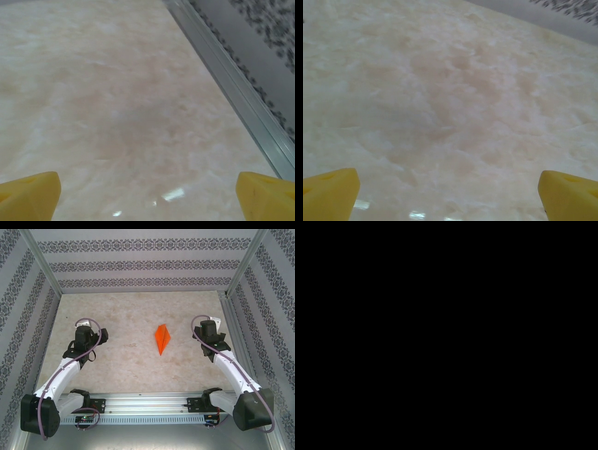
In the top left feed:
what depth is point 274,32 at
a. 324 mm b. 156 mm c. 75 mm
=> a
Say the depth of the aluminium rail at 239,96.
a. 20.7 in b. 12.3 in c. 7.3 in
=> b
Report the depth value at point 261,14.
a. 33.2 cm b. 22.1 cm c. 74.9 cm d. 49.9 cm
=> a
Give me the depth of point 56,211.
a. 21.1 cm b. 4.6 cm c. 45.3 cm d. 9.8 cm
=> a
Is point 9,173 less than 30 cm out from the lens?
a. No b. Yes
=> b
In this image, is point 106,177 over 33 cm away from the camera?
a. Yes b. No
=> b
